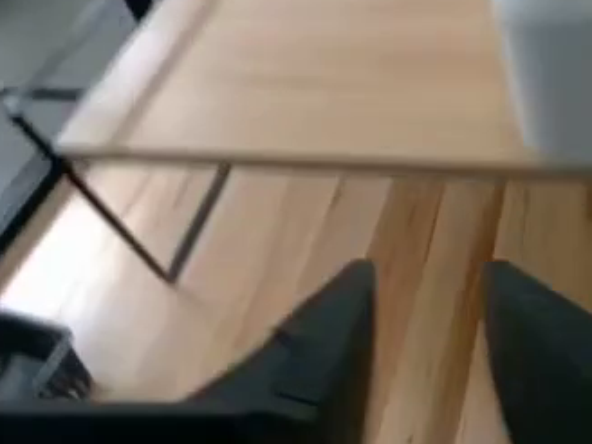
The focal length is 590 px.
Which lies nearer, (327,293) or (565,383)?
(565,383)

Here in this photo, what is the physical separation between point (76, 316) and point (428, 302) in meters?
0.271

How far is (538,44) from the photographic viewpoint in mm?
190

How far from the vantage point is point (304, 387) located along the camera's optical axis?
0.204ft

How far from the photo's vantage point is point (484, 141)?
0.841 feet

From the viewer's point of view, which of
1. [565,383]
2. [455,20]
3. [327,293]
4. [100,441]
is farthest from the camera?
[455,20]

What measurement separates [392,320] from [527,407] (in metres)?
0.307

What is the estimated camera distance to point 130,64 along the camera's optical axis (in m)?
0.386

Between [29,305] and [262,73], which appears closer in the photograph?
[262,73]

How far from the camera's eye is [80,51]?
8.255 feet

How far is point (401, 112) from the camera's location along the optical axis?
0.284 m

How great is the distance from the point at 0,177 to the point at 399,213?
79.98 inches

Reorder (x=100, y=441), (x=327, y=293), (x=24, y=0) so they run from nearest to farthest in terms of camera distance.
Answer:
(x=100, y=441) → (x=327, y=293) → (x=24, y=0)

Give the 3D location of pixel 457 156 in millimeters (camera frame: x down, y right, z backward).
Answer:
(-30, 73, -257)

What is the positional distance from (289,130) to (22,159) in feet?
6.903

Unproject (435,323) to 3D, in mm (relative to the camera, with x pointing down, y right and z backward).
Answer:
(65, 89, -367)

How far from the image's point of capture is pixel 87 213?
0.546 meters

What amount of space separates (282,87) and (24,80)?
250.4cm

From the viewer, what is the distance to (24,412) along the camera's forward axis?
37mm

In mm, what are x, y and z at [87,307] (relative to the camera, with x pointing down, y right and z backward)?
(65, -157, -481)

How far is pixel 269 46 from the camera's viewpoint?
13.84 inches

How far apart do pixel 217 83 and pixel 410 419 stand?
224 mm

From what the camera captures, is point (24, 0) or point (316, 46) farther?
point (24, 0)
